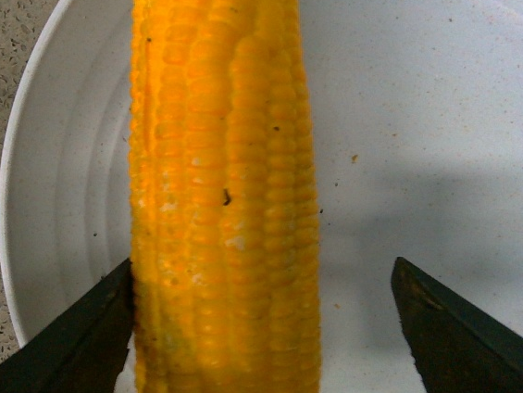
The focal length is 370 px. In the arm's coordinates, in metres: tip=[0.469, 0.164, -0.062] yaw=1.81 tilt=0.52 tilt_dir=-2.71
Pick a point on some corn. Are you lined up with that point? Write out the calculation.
Corn: at (222, 188)
Going straight down, the gripper lands at: (256, 266)
Gap right in the image ~ -0.007 m
Gap up in the image ~ 0.022 m
Image right, in the arm's axes = (cos(yaw), sin(yaw)) = (cos(1.81), sin(1.81)) = (-0.237, 0.972)
Image up, in the arm's axes = (-sin(yaw), cos(yaw)) = (-0.972, -0.237)
Move = gap right * image right + gap up * image up = -0.007 * (-0.237, 0.972) + 0.022 * (-0.972, -0.237) = (-0.020, -0.012) m
Goal = tip + move = (0.469, 0.164) + (-0.020, -0.012) = (0.449, 0.152) m
Distance to move = sqrt((-0.020)**2 + (-0.012)**2) = 0.023 m
Lined up (within 0.02 m)? 0.023 >= 0.02, so no
